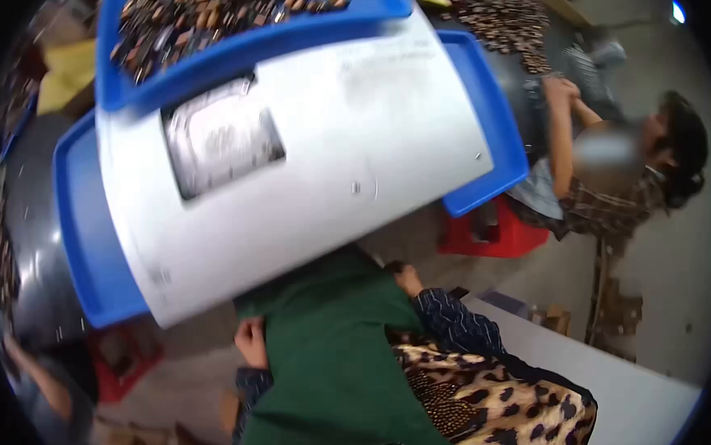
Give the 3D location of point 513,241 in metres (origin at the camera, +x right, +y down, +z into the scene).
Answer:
(0.593, 0.070, 0.798)

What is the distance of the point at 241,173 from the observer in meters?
0.186

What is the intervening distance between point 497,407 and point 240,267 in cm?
22.0

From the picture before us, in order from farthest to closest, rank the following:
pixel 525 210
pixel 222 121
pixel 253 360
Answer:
pixel 525 210 → pixel 253 360 → pixel 222 121

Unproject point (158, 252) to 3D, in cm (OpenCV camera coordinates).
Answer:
(-16.6, 2.5, 16.0)

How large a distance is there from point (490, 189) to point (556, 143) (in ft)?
0.870

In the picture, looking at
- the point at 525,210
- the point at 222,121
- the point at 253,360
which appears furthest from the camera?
the point at 525,210

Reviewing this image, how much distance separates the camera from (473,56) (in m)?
0.386

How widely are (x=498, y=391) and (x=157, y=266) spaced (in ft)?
0.929

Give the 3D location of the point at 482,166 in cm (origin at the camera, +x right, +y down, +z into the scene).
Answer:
(14.1, -6.2, 24.7)

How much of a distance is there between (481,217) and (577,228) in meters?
1.079

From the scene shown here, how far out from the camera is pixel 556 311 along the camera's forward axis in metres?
1.328

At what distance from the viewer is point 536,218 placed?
0.630 metres

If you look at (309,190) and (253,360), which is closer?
(309,190)

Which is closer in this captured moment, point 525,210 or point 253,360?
point 253,360

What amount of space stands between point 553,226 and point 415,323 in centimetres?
56.7

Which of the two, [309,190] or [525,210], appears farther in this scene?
[525,210]

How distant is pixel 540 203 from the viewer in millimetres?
593

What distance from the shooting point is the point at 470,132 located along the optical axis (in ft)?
0.791

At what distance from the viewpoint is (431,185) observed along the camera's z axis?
228 mm

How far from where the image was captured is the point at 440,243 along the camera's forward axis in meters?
1.205

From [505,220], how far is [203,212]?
35.30 inches

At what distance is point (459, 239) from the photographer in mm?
972
